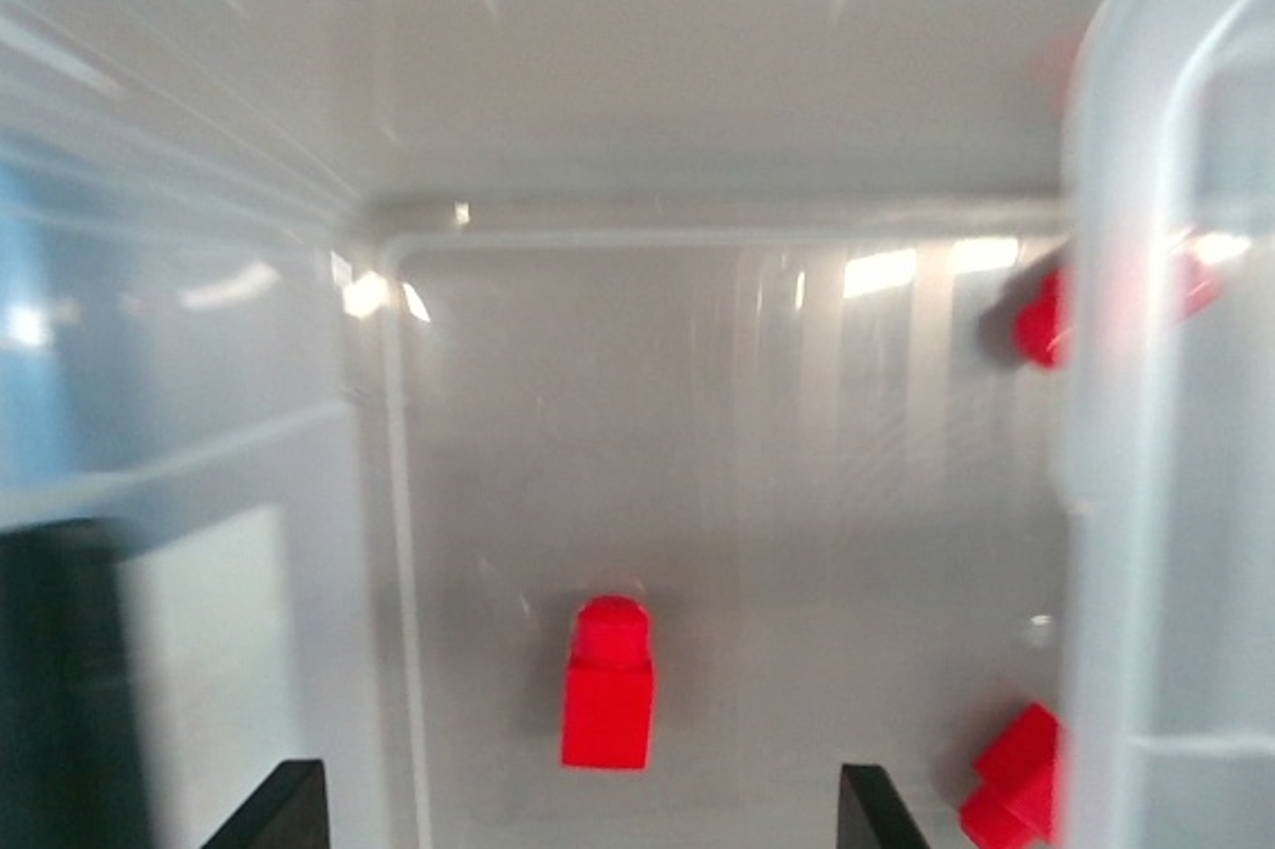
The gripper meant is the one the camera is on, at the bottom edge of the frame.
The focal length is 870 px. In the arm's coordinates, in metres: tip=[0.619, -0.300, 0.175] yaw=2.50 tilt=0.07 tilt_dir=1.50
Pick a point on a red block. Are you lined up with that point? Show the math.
Red block: pixel (610, 686)
Going straight down, the gripper lands at: (592, 581)
Gap right in the image: about 0.006 m
Gap up in the image: about -0.028 m
Image right, in the arm's axes = (cos(yaw), sin(yaw)) = (cos(2.50), sin(2.50)) = (-0.801, 0.598)
Image up, in the arm's axes = (-sin(yaw), cos(yaw)) = (-0.598, -0.801)
Move = gap right * image right + gap up * image up = 0.006 * (-0.801, 0.598) + (-0.028) * (-0.598, -0.801) = (0.012, 0.026) m
Target = tip + move = (0.619, -0.300) + (0.012, 0.026) = (0.631, -0.274) m
Length of the move = sqrt(0.012^2 + 0.026^2) = 0.029 m
Lined up (within 0.02 m)? 0.029 >= 0.02, so no
